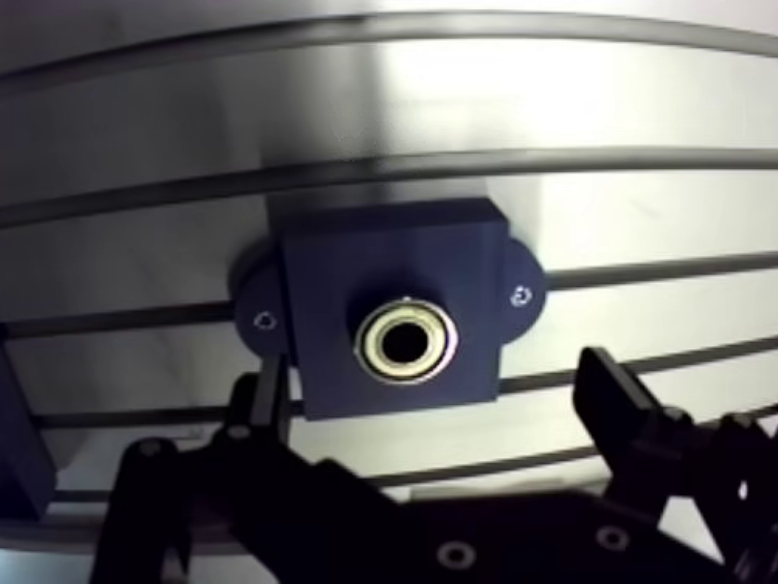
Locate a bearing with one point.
x=409, y=306
